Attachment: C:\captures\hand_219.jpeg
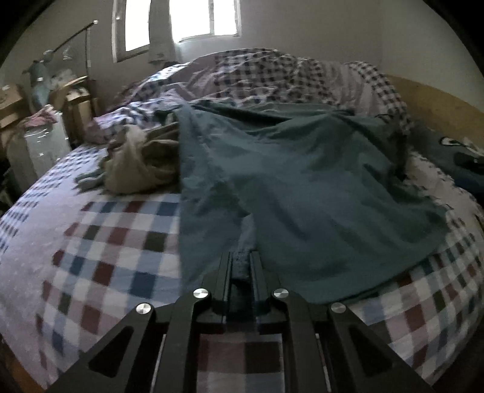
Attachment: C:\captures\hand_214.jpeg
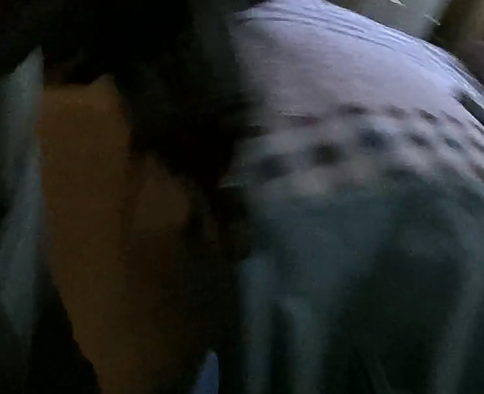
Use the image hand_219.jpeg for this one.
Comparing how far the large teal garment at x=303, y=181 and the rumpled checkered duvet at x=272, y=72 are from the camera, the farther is the rumpled checkered duvet.
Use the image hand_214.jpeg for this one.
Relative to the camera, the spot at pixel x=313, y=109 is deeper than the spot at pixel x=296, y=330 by 19.7 centimeters.
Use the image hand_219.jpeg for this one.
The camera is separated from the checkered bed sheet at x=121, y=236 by 17.8 centimeters.
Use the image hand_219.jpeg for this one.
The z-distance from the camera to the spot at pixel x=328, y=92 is 70.4 centimeters.
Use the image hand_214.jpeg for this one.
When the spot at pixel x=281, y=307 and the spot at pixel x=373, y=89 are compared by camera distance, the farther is the spot at pixel x=373, y=89.
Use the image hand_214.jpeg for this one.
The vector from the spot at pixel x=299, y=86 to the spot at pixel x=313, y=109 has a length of 4.5 centimeters.
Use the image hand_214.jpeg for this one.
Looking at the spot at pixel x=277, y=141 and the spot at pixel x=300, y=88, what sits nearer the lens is the spot at pixel x=277, y=141.
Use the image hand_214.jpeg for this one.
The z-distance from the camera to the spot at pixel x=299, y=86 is 39.4 centimeters.
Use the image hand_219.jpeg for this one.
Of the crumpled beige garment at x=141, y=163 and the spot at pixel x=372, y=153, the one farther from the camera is the spot at pixel x=372, y=153.
